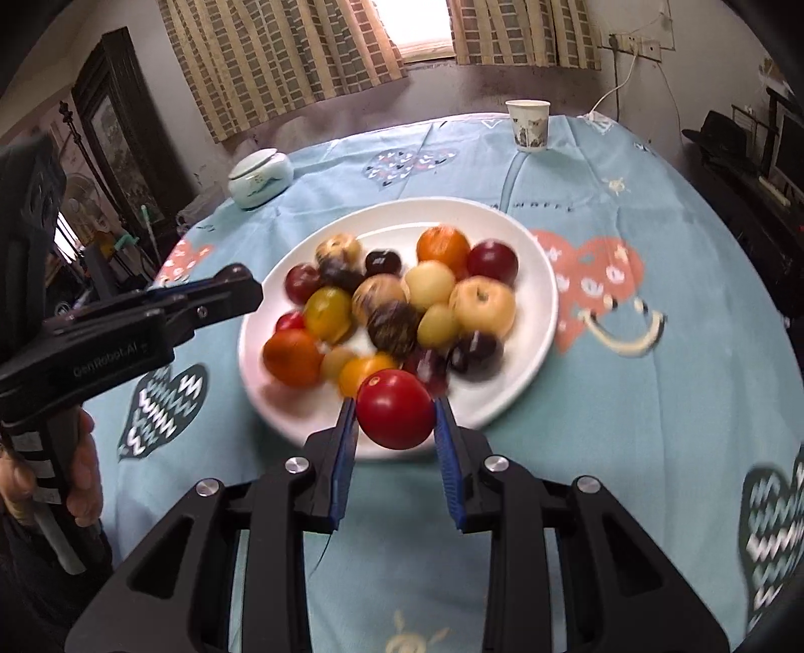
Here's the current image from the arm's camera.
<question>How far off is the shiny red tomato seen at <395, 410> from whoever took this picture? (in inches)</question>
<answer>4.2 in</answer>
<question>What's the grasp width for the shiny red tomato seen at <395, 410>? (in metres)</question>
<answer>0.029 m</answer>
